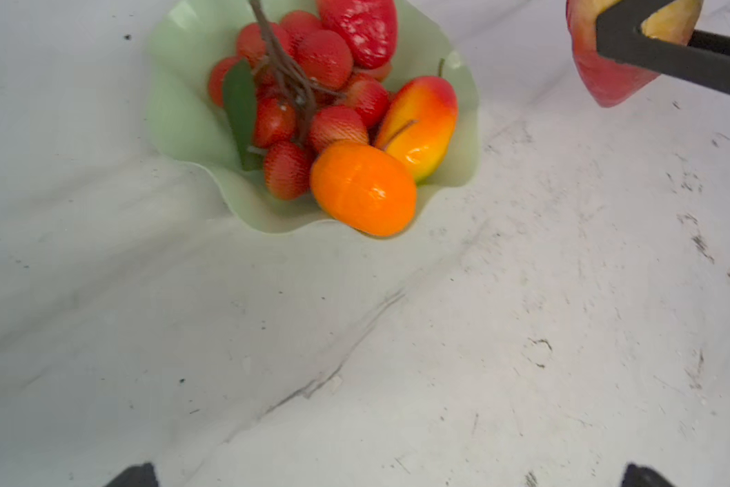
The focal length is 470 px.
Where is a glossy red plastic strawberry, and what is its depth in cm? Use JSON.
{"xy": [357, 7], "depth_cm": 32.8}
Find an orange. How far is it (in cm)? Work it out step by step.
Location: (361, 180)
Edge pixels: (314, 162), (414, 212)
Size in pixels = √((414 - 314)² + (212 - 162)²) = 112 px
True size ≈ 6.3 cm
Distance from the camera = focal length · true size / size in pixels = 470 · 6.3 / 112 = 26.4 cm
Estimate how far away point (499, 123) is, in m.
0.437
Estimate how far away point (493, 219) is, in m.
0.386
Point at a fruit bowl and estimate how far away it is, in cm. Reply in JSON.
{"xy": [191, 39], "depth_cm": 32.3}
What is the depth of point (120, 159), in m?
0.324
